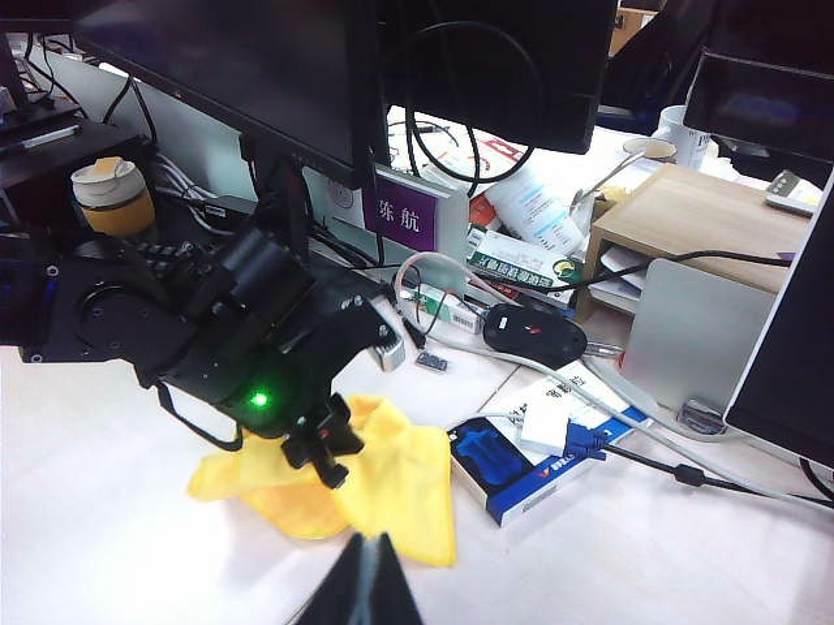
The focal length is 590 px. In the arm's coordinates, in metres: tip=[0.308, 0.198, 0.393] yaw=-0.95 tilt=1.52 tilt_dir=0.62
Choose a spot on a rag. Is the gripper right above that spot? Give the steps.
Rag: pixel (392, 483)
Going straight down, the gripper lands: below the image
Error right in the image ≈ -0.024 m
Error up in the image ≈ 0.271 m
Image right, in the arm's axes = (cos(yaw), sin(yaw)) = (cos(-0.95), sin(-0.95)) = (0.582, -0.813)
Image up, in the arm's axes = (-sin(yaw), cos(yaw)) = (0.813, 0.582)
Move = error right × image right + error up × image up = -0.024 × (0.582, -0.813) + 0.271 × (0.813, 0.582) = (0.206, 0.177) m
Target = tip + move = (0.308, 0.198) + (0.206, 0.177) = (0.514, 0.375) m
Length of the move = √(0.206² + 0.177²) = 0.272 m
Lined up (within 0.02 m)? 0.272 ≥ 0.02, so no
